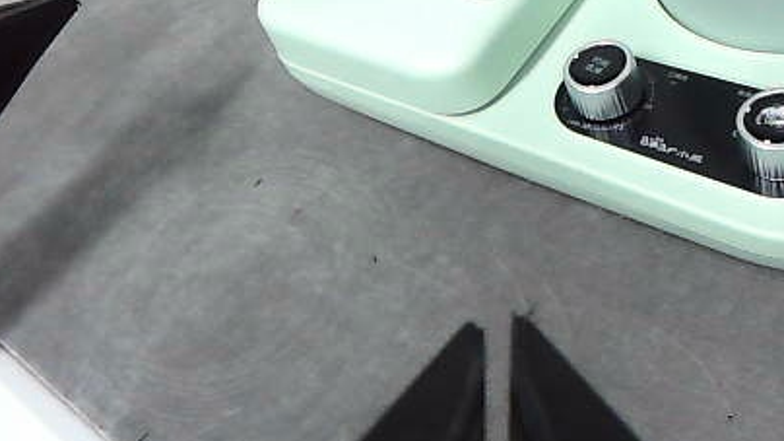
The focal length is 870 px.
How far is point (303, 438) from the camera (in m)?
0.406
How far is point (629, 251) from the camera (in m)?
0.414
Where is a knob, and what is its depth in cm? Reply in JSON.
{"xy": [604, 84], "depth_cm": 38.5}
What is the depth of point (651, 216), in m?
0.379
